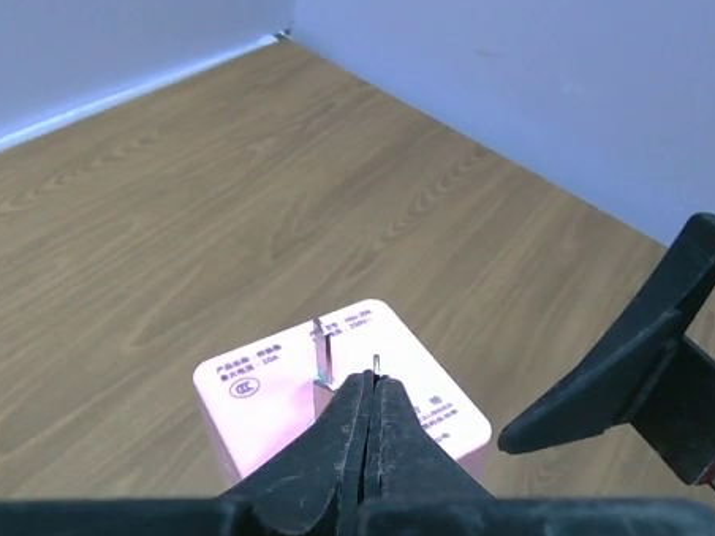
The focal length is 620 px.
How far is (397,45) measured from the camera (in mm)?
748

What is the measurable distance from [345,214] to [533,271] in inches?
7.10

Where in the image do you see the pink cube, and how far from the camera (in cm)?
[260, 391], 15.7 cm

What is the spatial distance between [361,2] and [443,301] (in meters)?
0.417

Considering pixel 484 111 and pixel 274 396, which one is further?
pixel 484 111

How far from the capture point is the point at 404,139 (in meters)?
0.680

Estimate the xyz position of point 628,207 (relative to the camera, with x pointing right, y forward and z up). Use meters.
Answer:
(0.299, 0.670, 0.066)

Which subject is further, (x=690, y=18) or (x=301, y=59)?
(x=301, y=59)

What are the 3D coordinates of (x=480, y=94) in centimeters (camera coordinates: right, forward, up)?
(14.1, 71.5, 19.7)

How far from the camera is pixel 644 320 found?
230 mm

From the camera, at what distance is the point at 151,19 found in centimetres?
64.3

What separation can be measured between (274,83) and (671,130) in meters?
0.423

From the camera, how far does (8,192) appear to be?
51.7 cm

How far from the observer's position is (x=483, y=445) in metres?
0.150

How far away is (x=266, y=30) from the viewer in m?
0.790

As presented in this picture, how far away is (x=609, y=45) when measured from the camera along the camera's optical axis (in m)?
0.608

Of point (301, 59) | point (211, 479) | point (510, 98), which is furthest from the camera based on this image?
point (301, 59)

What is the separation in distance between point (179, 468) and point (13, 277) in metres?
0.196
